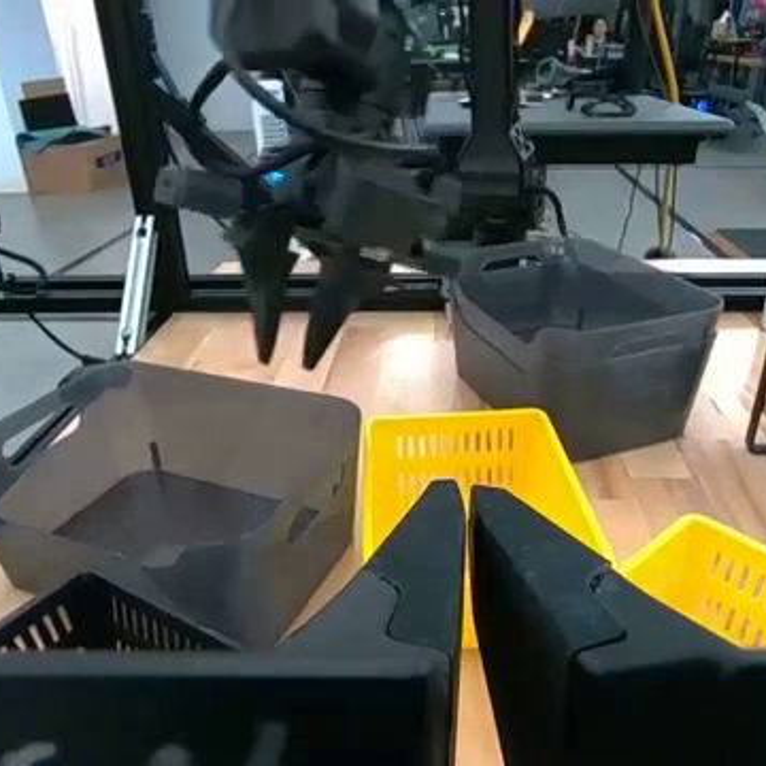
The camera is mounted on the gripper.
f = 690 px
Depth-wise, along the approach, the black perforated basket at pixel (86, 615) lies in front of the fingers by 15.6 centimeters.
The lateral offset of the black perforated basket at pixel (86, 615) from the gripper fingertips is 15.5 centimeters left.
Measured along the approach axis, the fingertips are short of the yellow basket at pixel (492, 447) by 29.2 centimeters.
